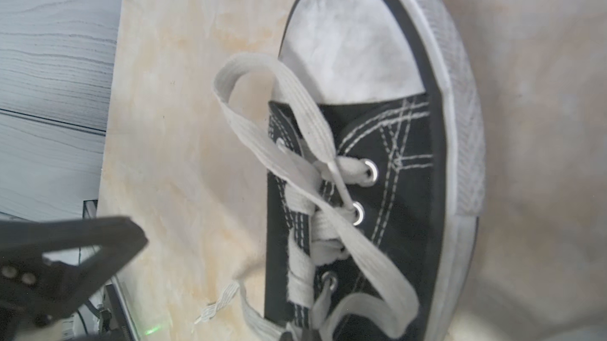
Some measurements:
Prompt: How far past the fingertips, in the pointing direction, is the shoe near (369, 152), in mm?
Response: 26mm

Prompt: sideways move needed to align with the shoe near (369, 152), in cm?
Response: 2.2cm to the right

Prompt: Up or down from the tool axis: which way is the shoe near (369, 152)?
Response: up

